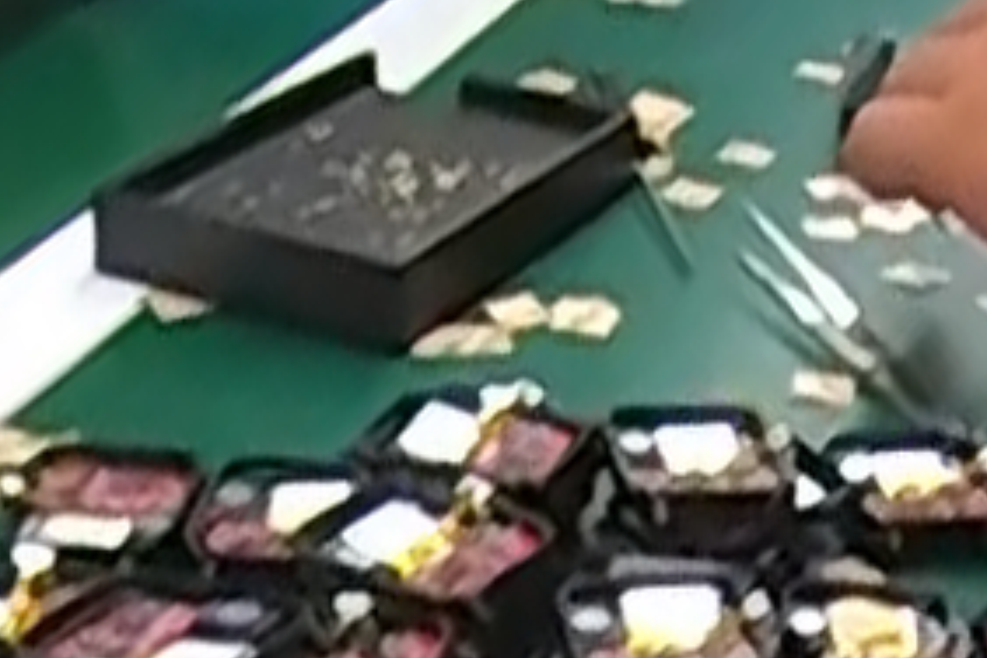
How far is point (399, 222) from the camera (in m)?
0.649
